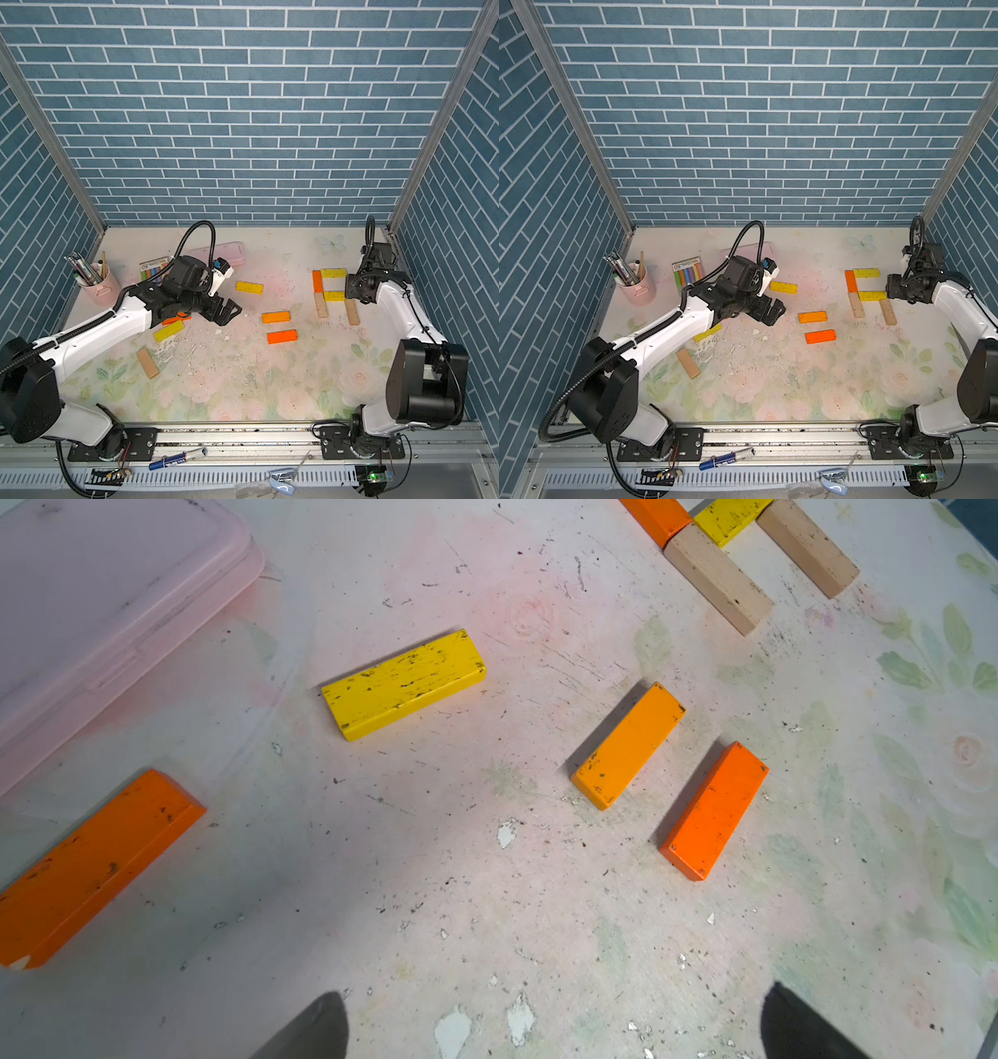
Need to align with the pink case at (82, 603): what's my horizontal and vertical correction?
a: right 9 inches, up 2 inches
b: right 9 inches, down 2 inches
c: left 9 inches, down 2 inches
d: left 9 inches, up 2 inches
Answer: d
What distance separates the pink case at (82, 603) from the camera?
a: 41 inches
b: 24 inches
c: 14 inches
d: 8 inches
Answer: d
